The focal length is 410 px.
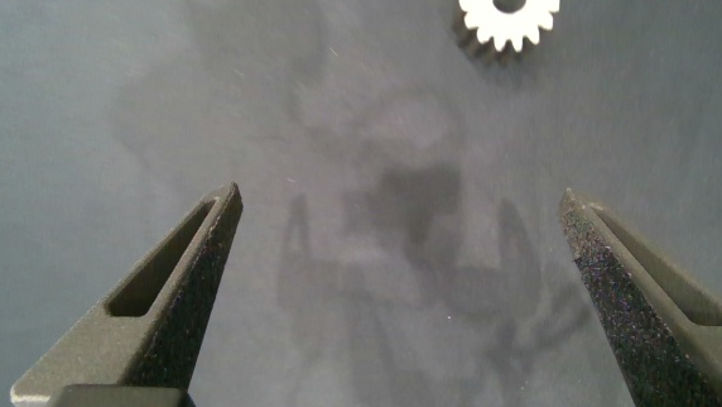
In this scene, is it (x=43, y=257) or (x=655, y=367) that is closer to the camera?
(x=655, y=367)

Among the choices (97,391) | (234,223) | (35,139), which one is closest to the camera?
(97,391)

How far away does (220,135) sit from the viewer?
21.1 cm

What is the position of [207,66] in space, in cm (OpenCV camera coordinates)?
(-7.8, -7.0, 20.9)

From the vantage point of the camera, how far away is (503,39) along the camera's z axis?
0.177 meters

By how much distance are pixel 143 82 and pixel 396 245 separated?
0.508 ft

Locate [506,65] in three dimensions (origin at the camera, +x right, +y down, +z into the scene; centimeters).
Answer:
(7.2, -6.8, 20.2)

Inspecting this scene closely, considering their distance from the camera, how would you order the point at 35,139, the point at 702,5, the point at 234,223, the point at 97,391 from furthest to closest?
the point at 35,139, the point at 702,5, the point at 234,223, the point at 97,391

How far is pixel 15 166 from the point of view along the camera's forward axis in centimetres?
21.8

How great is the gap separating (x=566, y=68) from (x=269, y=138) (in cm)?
15.2

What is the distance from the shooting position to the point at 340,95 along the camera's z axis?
0.207m

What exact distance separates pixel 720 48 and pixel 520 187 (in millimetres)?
116

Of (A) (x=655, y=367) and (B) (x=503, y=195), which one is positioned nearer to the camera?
(A) (x=655, y=367)

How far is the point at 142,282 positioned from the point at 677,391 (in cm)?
10.6

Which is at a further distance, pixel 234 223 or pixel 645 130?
pixel 645 130

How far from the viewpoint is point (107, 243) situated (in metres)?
0.218

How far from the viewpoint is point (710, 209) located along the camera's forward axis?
20.1 cm

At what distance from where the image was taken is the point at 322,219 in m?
0.212

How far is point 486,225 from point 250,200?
122 mm

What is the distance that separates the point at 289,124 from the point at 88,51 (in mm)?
111

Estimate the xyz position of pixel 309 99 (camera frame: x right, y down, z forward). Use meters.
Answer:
(-0.026, -0.052, 0.208)

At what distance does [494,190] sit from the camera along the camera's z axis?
206mm

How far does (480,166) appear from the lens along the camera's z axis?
20.6cm
